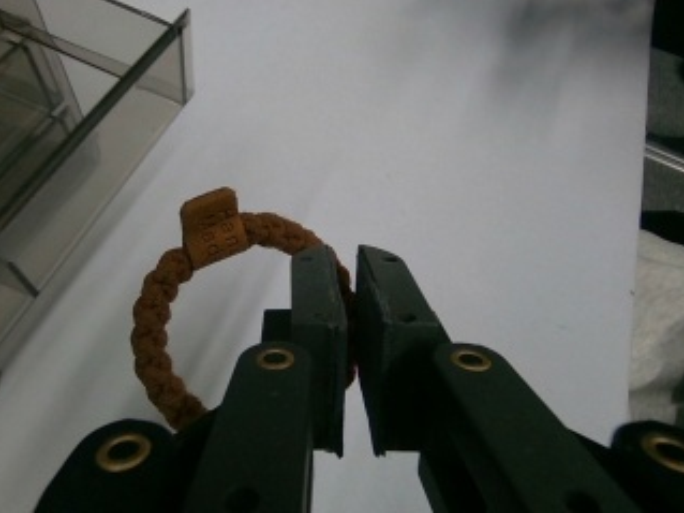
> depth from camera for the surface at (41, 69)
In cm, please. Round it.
I'd estimate 15 cm.
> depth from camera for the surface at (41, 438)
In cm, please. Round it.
The depth is 15 cm.
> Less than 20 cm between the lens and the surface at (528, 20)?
no
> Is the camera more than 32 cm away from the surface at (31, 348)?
no
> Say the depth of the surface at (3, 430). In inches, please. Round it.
6 in, roughly.
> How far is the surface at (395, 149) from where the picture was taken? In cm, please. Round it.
Close to 25 cm.
